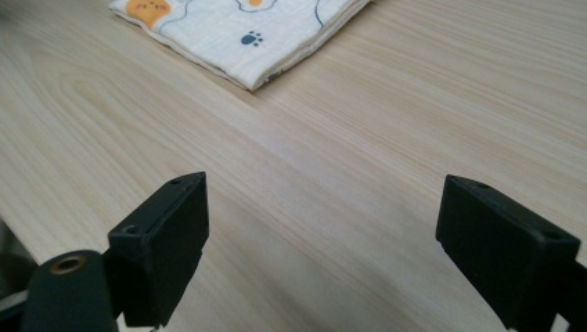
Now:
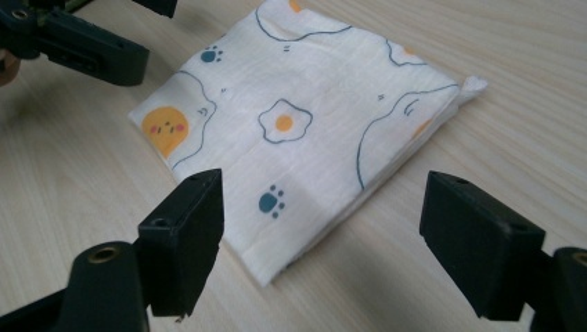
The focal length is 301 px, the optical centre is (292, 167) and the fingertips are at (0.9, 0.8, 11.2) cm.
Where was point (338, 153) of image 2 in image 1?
[300, 12]
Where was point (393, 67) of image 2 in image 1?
out of view
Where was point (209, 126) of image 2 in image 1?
[191, 4]
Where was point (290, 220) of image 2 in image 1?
[269, 46]
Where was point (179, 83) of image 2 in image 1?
out of view
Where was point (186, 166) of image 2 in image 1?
[172, 26]
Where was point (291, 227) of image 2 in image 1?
[271, 49]
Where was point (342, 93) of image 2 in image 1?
out of view
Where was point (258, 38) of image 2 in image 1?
out of view
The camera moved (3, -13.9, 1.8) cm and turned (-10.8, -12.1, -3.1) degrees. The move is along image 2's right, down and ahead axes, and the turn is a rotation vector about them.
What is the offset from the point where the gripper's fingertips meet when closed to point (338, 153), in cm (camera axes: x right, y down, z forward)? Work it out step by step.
Same point in image 1: (300, 12)
Lens distortion: small
Without the rotation = (300, 12) rotated by (10.8, 12.1, 3.1) degrees = (382, -73)
Disparity in y = -73 − 153 = -226 px
Pixels from centre = -73 − 167 = -240 px
Depth = (focal length × move down − pixels from centre × move ahead) / disparity = (301 × (-13.9) − (-240) × 1.8) / (-226) = (-4183.9 − (-432)) / (-226) = -3751.9 / (-226) = 16.6 cm
Right of the camera = (x − centre x) × depth / focal length = (338 − 292) × 16.6 / 301 = 2.5 cm
Down from the camera = (y − centre y) × depth / focal length = (153 − 167) × 16.6 / 301 = -0.8 cm
Offset = (right, down, depth) − fingertips = (2.5, -0.8, 16.6) − (0.9, 0.8, 11.2) = (1.6, -1.6, 5.4) cm
Between the fingers? no
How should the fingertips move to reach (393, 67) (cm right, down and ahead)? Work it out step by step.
Same point in image 1: out of view, so can't triangulate
Depth by eye ≈ 17.5 cm
Right of the camera = (x − centre x) × depth / focal length = (393 − 292) × 17.5 / 301 = 5.9 cm
Down from the camera = (y − centre y) × depth / focal length = (67 − 167) × 17.5 / 301 = -5.8 cm
Offset = (right, down, depth) − fingertips = (5.9, -5.8, 17.5) − (0.9, 0.8, 11.2) = (5.0, -6.6, 6.3) cm
Between the fingers? no
